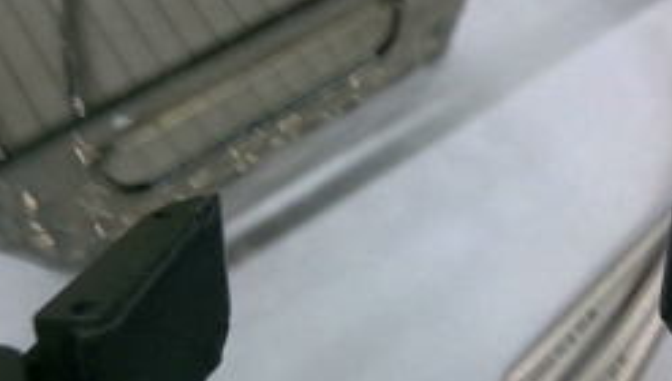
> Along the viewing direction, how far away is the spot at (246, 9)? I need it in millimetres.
That's 209 mm.
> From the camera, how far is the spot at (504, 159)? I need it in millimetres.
Roughly 195 mm.
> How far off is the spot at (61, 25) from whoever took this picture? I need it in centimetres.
I'd say 21 cm.
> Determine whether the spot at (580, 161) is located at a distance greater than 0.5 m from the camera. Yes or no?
No.
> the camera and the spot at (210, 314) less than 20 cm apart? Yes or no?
Yes.
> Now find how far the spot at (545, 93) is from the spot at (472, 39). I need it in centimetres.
Somewhere around 3 cm.
